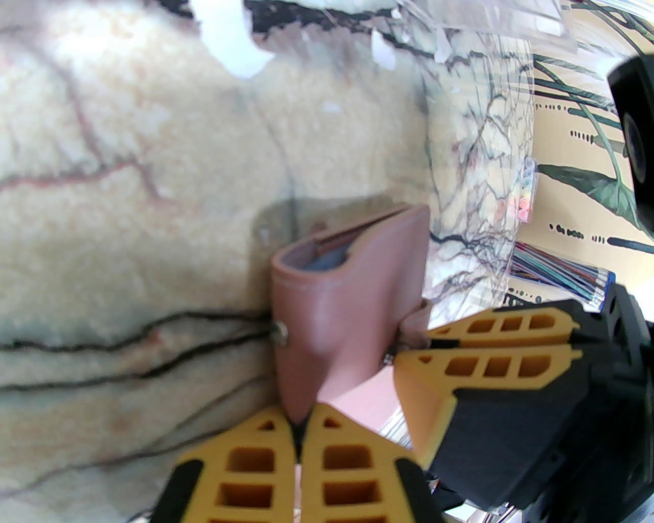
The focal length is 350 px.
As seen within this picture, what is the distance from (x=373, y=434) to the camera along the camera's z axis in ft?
0.229

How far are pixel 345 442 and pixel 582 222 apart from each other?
0.664m

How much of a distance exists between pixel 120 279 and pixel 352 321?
55mm

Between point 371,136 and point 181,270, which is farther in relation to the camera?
point 371,136

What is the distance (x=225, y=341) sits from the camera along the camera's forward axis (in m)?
0.074

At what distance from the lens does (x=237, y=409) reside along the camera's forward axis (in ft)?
0.274

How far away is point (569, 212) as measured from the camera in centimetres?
47.6

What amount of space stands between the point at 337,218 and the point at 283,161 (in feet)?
0.086

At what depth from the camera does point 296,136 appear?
0.073 m

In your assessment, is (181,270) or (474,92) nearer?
(181,270)

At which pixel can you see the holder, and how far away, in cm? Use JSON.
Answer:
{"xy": [347, 306], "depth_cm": 7.8}

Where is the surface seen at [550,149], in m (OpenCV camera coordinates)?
(0.479, -0.192, 0.481)

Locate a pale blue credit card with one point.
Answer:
(327, 261)

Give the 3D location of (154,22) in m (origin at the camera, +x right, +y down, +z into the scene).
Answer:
(-0.024, -0.038, 0.043)

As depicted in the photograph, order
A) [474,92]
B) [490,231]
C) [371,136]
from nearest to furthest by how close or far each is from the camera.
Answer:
[371,136] → [474,92] → [490,231]

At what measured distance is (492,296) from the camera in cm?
38.4

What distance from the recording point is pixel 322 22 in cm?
6.9

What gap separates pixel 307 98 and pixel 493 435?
3.80 inches

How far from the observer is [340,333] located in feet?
0.259
